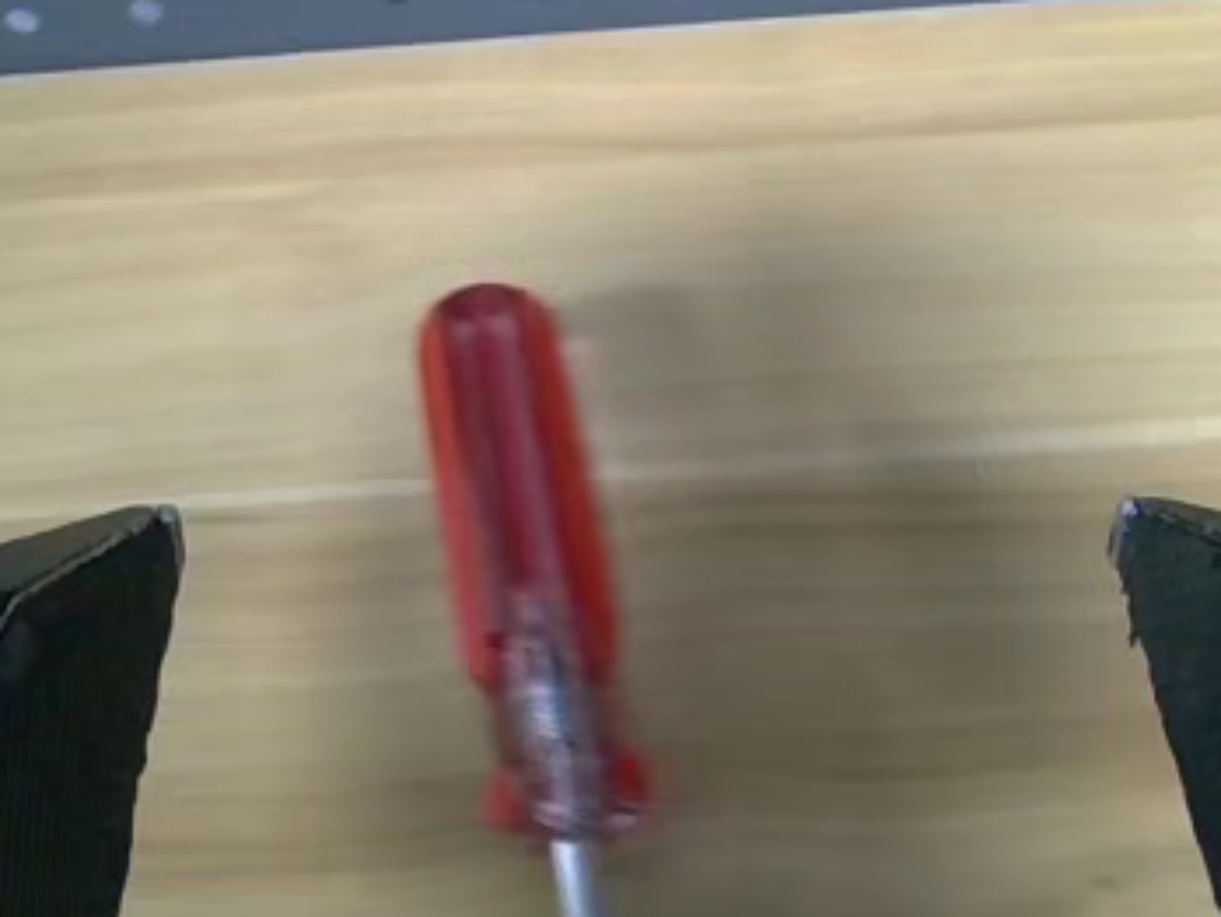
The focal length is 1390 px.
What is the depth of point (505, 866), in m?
0.18
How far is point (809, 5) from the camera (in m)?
0.28
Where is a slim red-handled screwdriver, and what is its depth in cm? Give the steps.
Location: (530, 572)
Endpoints: (492, 787), (637, 761)
Size in pixels = √((637 - 492)² + (787 - 761)²) = 147 px
Physical size ≈ 2.0 cm
Depth = focal length × physical size / size in pixels = 1390 × 2.0 / 147 = 18.9 cm
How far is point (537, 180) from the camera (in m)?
0.24
